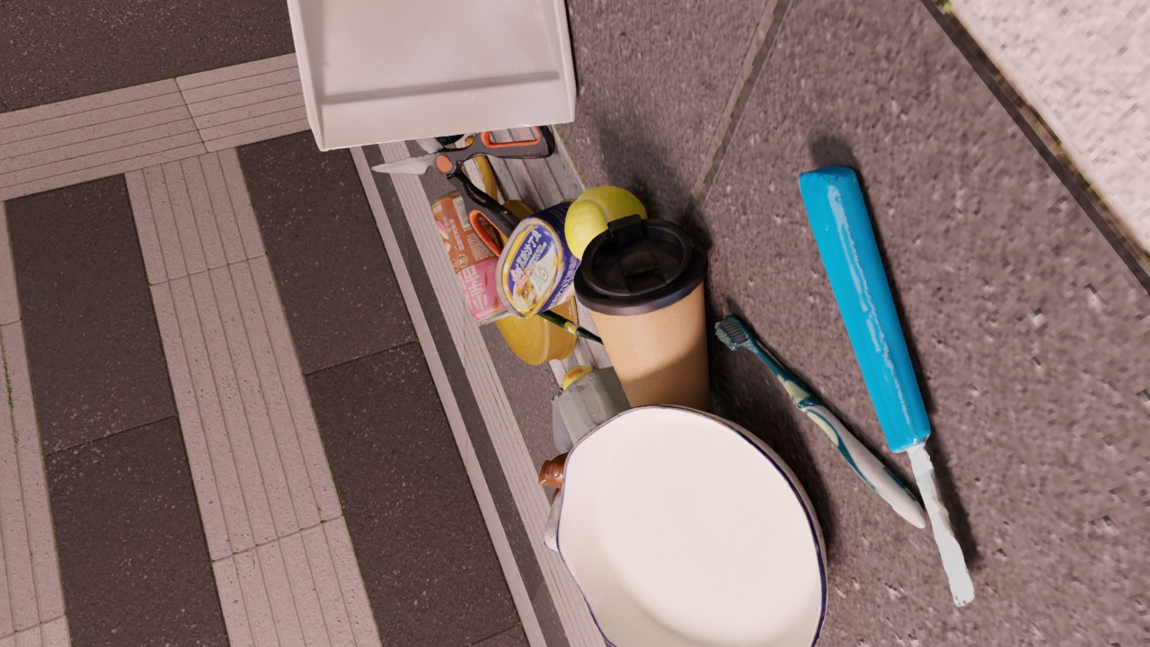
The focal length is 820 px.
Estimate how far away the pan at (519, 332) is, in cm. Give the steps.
Opposite edges: (503, 202), (571, 352)
Physical span ≈ 20.4 cm
Span in the image = √((571 − 503)² + (352 − 202)²) = 165 px
Depth = focal length × physical span / span in the image = 820 × 20.4 / 165 = 101.4 cm
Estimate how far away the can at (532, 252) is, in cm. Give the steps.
Opposite edges: (536, 212), (536, 315)
Physical span ≈ 9.9 cm
Span in the image = 315 − 212 = 103 px
Depth = focal length × physical span / span in the image = 820 × 9.9 / 103 = 78.8 cm
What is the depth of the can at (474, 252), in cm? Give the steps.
Opposite edges: (447, 194), (496, 320)
Physical span ≈ 15.1 cm
Span in the image = √((496 − 447)² + (320 − 194)²) = 135 px
Depth = focal length × physical span / span in the image = 820 × 15.1 / 135 = 91.7 cm
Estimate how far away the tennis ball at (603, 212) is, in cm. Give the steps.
Opposite edges: (567, 246), (639, 200)
Physical span ≈ 6.6 cm
Span in the image = √((639 − 567)² + (246 − 200)²) = 85 px
Depth = focal length × physical span / span in the image = 820 × 6.6 / 85 = 63.7 cm
